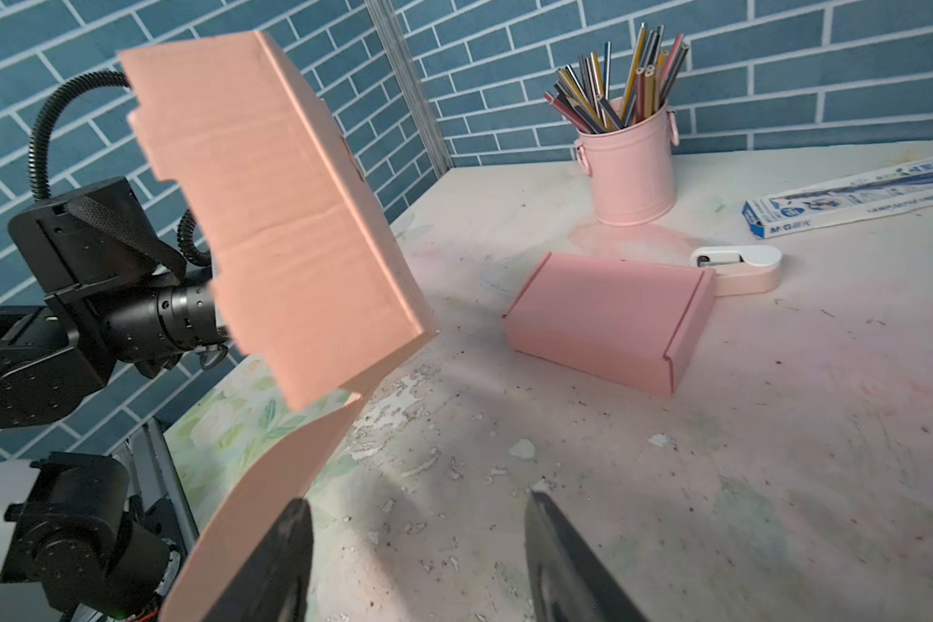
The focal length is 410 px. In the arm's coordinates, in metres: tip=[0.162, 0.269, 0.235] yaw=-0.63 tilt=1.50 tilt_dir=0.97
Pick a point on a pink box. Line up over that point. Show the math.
Pink box: at (608, 317)
Where the gripper would land: below the image
Gap right in the image ≈ 0.109 m
Gap up in the image ≈ 0.232 m
Image right, in the arm's axes = (cos(yaw), sin(yaw)) = (cos(-0.63), sin(-0.63)) = (0.808, -0.589)
Image up, in the arm's axes = (-sin(yaw), cos(yaw)) = (0.589, 0.808)
Move = gap right · image right + gap up · image up = 0.109 · (0.808, -0.589) + 0.232 · (0.589, 0.808) = (0.225, 0.123) m
New position = tip + move = (0.162, 0.269) + (0.225, 0.123) = (0.387, 0.392) m
Distance to move = √(0.225² + 0.123²) = 0.256 m
Lined up to begin with (within 0.02 m)? 0.256 ≥ 0.02, so no
